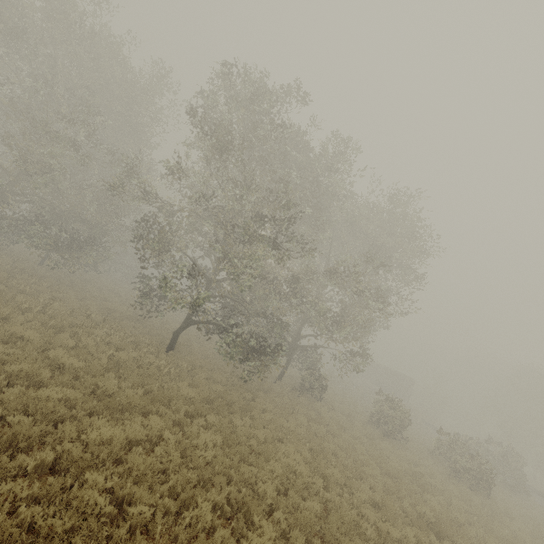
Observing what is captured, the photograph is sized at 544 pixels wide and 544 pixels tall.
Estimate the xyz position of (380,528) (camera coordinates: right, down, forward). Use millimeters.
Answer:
(3247, 7677, 8148)

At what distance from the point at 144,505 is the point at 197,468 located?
6.44ft

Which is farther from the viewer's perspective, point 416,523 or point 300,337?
point 300,337

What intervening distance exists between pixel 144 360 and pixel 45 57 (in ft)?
63.8

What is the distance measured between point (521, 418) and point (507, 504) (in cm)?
2565

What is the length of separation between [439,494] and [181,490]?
46.2 ft

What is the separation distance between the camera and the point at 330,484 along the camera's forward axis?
9609 millimetres

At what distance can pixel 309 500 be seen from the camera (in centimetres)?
816

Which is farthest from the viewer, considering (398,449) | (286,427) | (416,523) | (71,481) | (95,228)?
(95,228)

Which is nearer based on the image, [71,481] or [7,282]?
[71,481]

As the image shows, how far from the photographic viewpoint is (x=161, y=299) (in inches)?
742

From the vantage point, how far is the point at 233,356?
15.2 meters

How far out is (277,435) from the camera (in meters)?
11.7

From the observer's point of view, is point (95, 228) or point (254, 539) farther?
point (95, 228)

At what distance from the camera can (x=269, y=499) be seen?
719 centimetres

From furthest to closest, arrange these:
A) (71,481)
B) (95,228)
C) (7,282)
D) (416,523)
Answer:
(95,228)
(7,282)
(416,523)
(71,481)

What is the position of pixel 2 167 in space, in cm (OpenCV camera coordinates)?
(-1864, -721, 1884)

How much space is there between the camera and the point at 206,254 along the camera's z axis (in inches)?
771

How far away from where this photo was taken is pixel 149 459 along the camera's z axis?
245 inches

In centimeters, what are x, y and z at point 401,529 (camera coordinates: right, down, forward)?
(427, 847, 896)

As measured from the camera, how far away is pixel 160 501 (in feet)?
19.0
